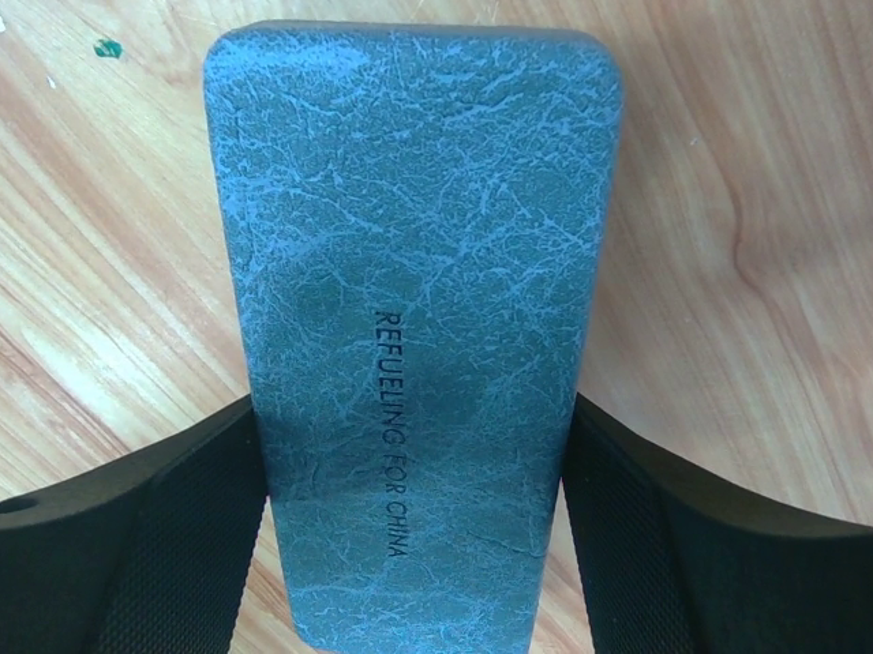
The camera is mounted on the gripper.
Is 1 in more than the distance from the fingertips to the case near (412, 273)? No.
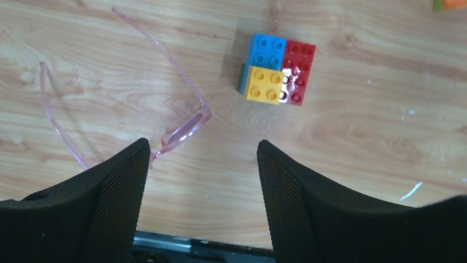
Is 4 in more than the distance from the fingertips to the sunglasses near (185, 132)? No.
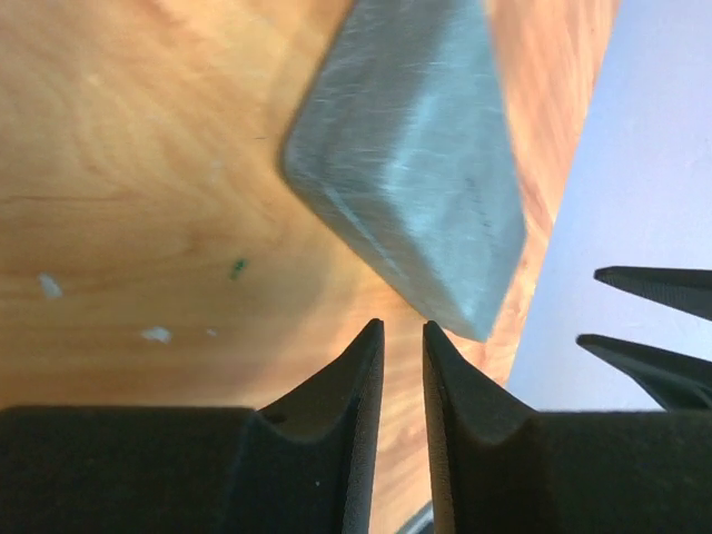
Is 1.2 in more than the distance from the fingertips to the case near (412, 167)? No.
